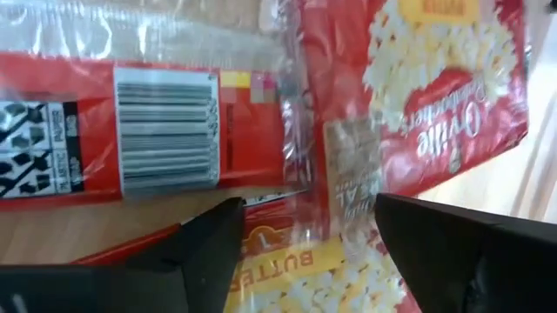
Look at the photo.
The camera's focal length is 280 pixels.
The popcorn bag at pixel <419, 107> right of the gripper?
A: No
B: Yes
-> B
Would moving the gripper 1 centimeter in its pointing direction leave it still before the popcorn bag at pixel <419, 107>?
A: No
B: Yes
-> B
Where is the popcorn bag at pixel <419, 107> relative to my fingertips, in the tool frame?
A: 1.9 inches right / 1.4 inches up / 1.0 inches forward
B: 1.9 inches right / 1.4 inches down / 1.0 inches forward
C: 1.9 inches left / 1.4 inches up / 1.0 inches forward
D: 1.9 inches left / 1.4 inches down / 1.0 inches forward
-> A
